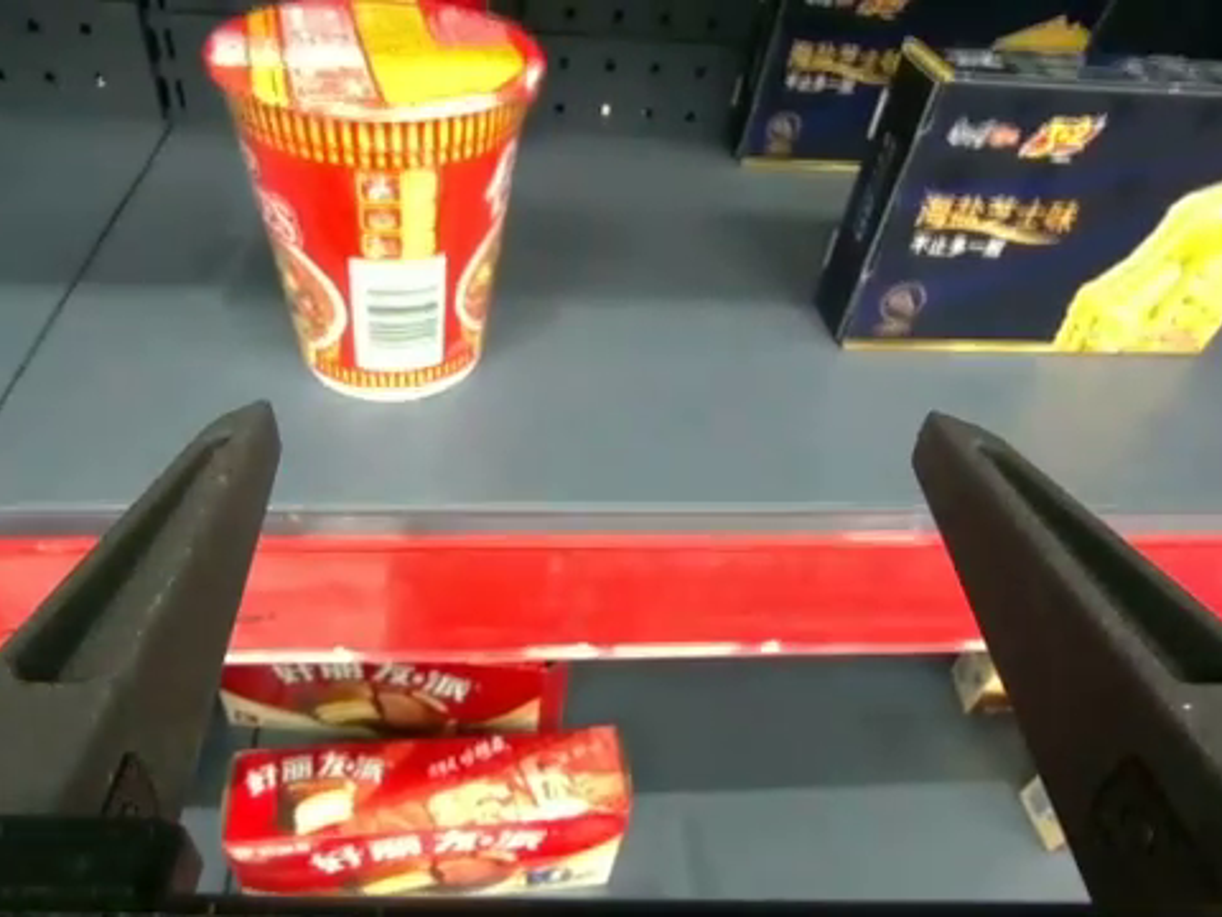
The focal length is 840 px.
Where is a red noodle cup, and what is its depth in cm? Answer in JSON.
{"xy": [383, 189], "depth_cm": 23.5}
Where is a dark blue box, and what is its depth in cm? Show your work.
Pixel: (1095, 205)
Endpoints: (1084, 353), (1097, 55)
Size in the image = sqrt((1097 - 1084)^2 + (353 - 55)^2) = 298 px
Physical size ≈ 11.4 cm
Distance = focal length * physical size / size in the image = 840 * 11.4 / 298 = 32.1 cm
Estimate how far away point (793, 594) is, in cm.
26.5
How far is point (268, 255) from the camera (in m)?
0.354
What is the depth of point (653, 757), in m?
0.616
